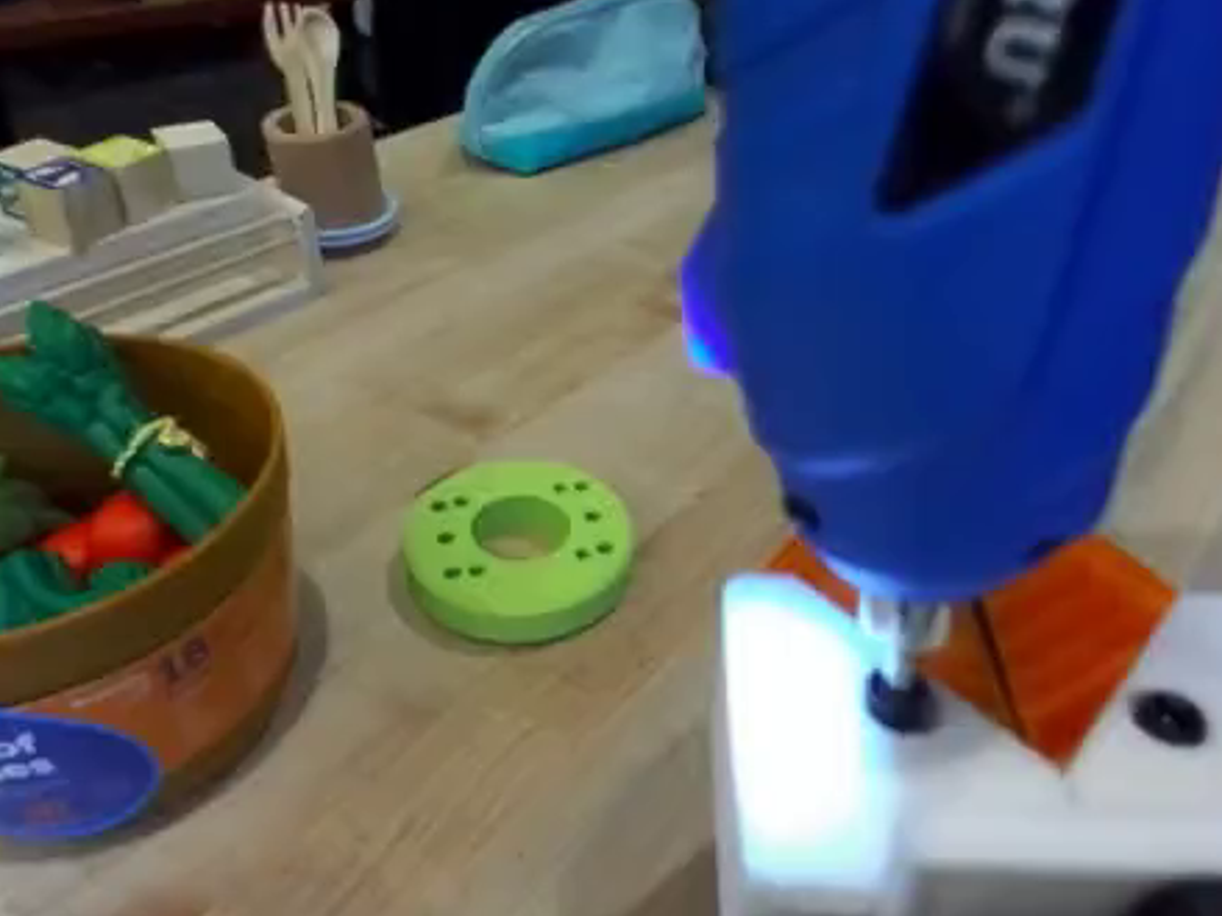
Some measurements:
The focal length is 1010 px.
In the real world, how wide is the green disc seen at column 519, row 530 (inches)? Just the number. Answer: 3.3
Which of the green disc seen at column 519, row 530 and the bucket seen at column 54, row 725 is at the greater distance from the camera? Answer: green disc
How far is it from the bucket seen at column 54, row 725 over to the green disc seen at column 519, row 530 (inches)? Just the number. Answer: 7.2
